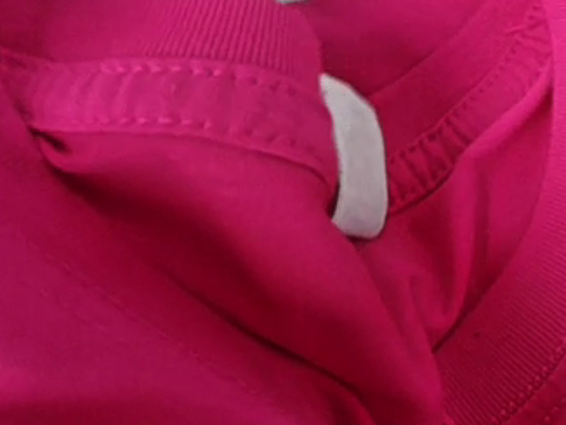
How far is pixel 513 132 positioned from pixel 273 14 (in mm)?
62

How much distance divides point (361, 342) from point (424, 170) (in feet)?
0.17

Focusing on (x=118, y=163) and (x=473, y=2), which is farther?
(x=473, y=2)

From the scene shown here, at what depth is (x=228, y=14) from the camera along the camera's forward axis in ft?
0.29

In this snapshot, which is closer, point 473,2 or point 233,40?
point 233,40

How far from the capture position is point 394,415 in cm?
10.3

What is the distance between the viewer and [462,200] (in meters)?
0.12

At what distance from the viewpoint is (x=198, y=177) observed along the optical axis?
8.4cm

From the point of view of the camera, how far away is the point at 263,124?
0.284 ft

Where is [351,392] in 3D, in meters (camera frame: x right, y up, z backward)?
(0.012, -0.031, -0.101)

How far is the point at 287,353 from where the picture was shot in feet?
0.31

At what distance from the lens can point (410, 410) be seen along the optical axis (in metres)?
0.10

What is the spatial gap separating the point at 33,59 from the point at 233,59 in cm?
3.1

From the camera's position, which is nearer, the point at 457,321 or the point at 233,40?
the point at 233,40

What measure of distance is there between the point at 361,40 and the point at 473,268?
2.47 inches

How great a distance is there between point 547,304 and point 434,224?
0.03m

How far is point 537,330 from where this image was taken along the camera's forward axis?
0.11 metres

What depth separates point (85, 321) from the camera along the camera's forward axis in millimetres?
71

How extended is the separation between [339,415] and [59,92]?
6.9cm

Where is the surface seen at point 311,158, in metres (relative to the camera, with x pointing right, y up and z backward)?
(0.004, 0.008, -0.090)

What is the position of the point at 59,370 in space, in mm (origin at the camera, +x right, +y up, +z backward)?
(-27, -19, -67)
